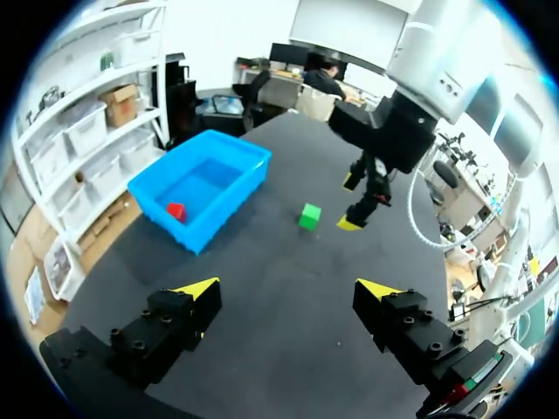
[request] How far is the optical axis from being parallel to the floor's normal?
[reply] 43°
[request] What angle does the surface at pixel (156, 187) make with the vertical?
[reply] 5°
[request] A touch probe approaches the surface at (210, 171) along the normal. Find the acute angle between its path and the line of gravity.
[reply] 1°
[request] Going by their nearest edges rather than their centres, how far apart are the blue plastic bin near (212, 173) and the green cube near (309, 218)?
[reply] 3.7 in
